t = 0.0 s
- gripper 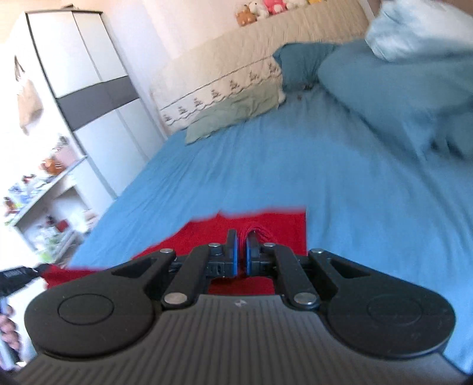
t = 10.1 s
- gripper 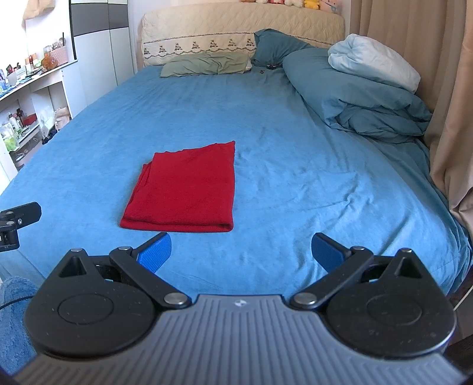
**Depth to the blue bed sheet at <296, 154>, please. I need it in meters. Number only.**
0.628

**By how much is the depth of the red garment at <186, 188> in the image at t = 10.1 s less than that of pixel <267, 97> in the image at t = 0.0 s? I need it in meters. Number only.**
0.672

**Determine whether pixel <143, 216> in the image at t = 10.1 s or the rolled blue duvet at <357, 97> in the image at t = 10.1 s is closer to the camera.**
pixel <143, 216> in the image at t = 10.1 s

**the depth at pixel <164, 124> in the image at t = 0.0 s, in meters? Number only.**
1.666

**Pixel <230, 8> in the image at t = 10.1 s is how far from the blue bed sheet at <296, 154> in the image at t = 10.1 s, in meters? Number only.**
1.641

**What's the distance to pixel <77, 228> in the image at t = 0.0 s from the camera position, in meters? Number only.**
1.087

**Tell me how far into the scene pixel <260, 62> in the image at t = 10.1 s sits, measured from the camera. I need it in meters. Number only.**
1.555

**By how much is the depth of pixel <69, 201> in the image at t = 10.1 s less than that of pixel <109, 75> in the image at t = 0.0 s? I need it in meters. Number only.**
0.945

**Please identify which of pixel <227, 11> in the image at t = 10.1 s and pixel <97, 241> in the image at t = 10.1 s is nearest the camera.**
pixel <97, 241> in the image at t = 10.1 s

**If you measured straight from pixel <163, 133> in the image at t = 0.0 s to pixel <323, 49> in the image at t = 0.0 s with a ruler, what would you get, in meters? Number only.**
1.432

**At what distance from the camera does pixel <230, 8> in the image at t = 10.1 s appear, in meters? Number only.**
1.398

